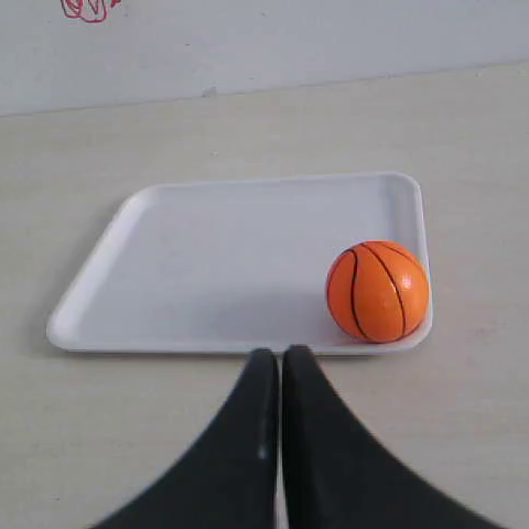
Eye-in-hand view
<question>Before grasping the white tray near <214, 265>, does the gripper need to go left?</question>
<answer>Yes</answer>
<question>Before grasping the orange ball near <379, 291>, does the gripper need to go left?</question>
<answer>No</answer>
<question>remaining fingertip advance to the white tray near <214, 265>, in millimeters? Number only.</question>
<answer>288</answer>
<question>how far ahead along the gripper direction is the orange ball near <379, 291>
(Unit: millimeters) Number only.</question>
<answer>168</answer>
